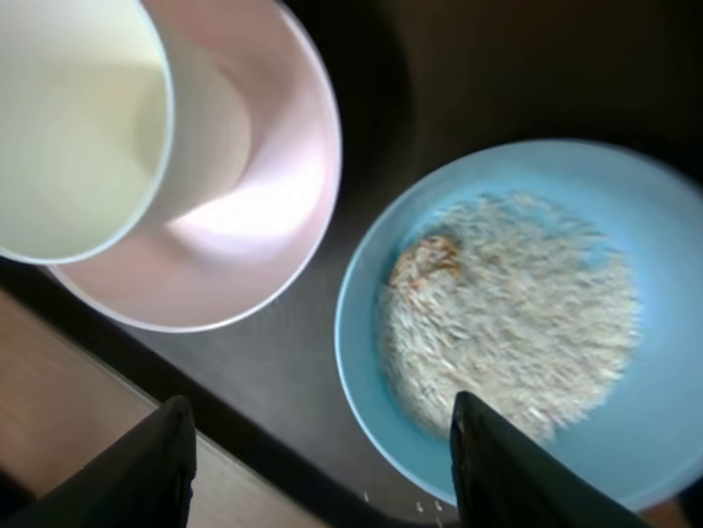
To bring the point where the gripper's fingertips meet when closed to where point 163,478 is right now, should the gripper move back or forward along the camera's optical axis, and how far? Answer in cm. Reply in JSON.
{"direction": "back", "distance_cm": 1.8}

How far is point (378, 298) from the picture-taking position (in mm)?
194

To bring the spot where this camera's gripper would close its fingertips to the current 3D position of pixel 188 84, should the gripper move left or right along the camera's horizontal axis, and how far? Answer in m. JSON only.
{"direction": "left", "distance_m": 0.033}

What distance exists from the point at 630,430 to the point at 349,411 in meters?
0.107

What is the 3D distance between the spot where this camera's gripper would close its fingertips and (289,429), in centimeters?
13.2

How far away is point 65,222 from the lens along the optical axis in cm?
12.9

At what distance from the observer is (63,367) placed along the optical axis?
0.228 metres

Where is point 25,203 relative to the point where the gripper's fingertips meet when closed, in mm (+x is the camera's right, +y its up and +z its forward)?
(-84, 52, 31)

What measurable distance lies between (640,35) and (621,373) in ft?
0.398

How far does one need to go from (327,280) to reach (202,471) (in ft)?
0.385

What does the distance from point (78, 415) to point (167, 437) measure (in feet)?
0.639

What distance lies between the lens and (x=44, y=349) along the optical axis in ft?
0.748

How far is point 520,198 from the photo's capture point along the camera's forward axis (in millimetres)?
183

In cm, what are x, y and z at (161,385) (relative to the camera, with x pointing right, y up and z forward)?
(-9.1, -5.8, 22.1)

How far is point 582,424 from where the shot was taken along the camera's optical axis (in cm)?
19.1

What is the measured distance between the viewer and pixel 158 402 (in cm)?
22.2

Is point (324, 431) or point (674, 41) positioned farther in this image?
point (324, 431)

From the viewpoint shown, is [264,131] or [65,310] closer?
[264,131]

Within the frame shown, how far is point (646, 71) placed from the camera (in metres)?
0.173

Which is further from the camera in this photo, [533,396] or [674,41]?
[533,396]

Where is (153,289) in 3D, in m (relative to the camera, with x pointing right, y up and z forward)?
(-0.079, -0.010, 0.183)

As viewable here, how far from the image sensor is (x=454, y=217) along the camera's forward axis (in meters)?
0.189

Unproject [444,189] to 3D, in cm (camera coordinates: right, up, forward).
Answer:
(3.4, 2.7, 17.9)

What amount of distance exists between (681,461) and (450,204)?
0.370ft

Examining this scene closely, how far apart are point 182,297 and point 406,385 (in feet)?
0.324
